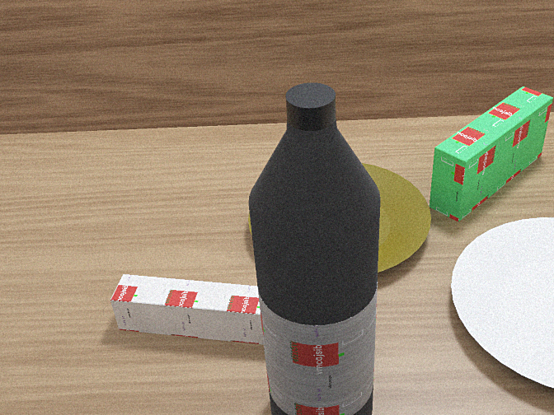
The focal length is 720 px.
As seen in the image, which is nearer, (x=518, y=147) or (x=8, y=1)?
(x=518, y=147)

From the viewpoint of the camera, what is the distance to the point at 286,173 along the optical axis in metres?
0.45

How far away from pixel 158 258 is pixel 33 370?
6.97 inches

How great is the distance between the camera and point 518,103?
2.744 ft

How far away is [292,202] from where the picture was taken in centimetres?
44.7

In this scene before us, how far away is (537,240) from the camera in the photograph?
75.8cm

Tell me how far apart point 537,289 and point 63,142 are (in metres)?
0.63

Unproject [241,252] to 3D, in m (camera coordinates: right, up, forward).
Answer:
(-0.038, -0.049, 0.790)

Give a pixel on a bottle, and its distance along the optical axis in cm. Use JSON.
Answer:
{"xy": [316, 263], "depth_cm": 46.1}

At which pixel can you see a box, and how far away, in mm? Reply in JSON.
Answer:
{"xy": [489, 152], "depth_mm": 785}

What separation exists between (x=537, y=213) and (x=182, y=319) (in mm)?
415

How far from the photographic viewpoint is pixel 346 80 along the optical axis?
117.7cm

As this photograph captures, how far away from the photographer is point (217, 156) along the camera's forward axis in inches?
36.84

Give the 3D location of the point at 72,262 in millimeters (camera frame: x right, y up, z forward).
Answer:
(-224, -60, 795)

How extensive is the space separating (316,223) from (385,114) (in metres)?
0.80

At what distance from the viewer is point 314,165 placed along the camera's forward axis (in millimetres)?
439

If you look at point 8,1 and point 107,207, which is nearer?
point 107,207

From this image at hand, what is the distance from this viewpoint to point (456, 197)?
790 millimetres
